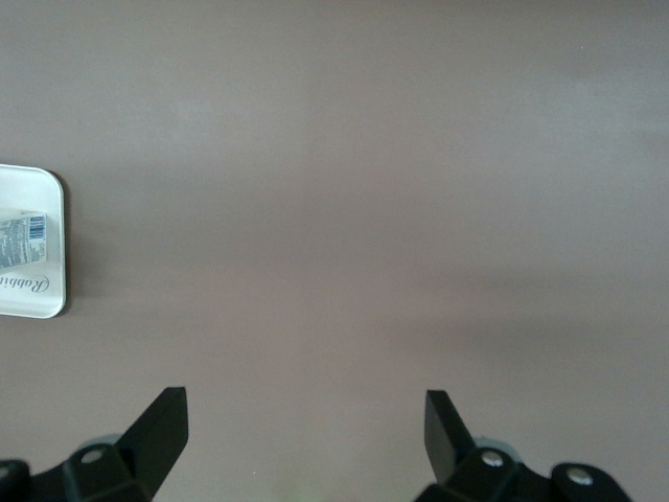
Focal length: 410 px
sensor-to-point <14, 222> distance (centimetres): 52.2
sensor-to-point <546, 480> distance (centimetres): 10.2
estimated depth of point <215, 464> (centimetres): 64.7
point <56, 360> camera depth (centimetres): 62.0
dist point <609, 453> to point <56, 360> (centimetres): 87.1
point <401, 390> distance from lens (centimetres): 61.4
